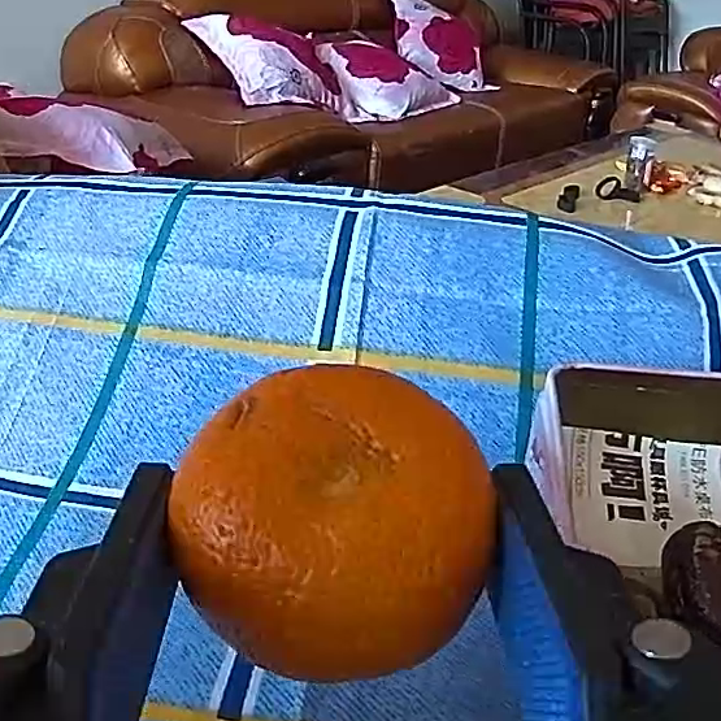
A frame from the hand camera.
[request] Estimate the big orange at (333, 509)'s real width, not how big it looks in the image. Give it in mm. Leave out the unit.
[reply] 42
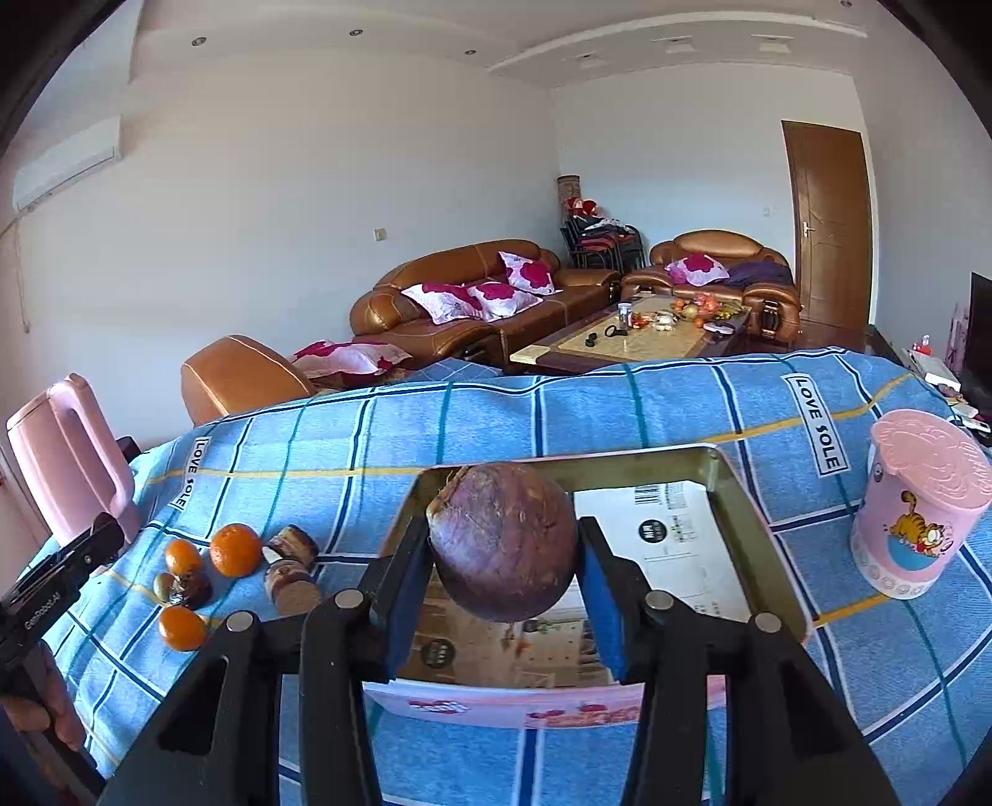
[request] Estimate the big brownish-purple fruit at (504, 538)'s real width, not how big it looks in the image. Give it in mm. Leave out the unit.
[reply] 40
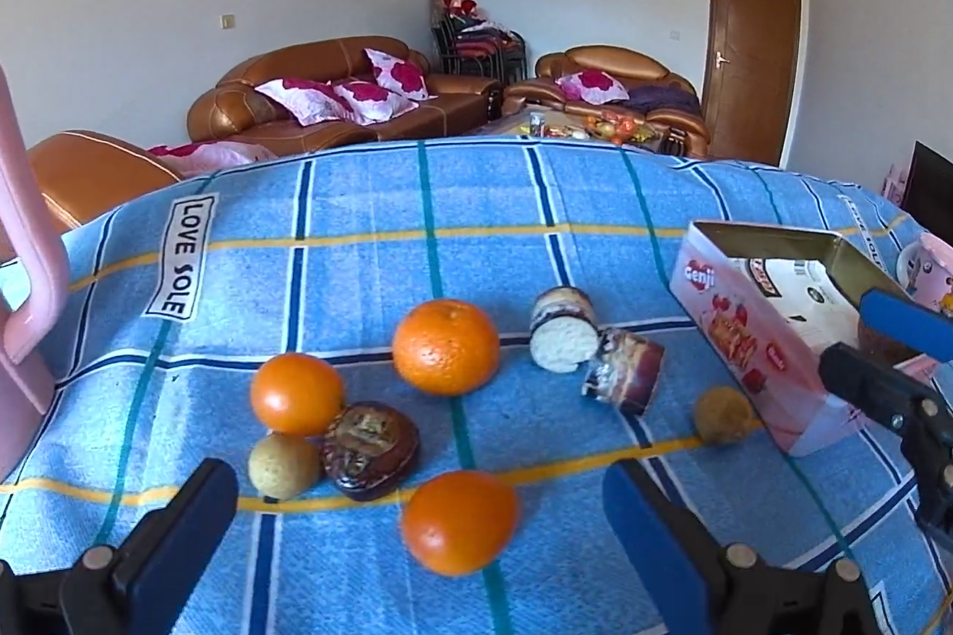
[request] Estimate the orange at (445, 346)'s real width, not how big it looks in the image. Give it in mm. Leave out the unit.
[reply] 45
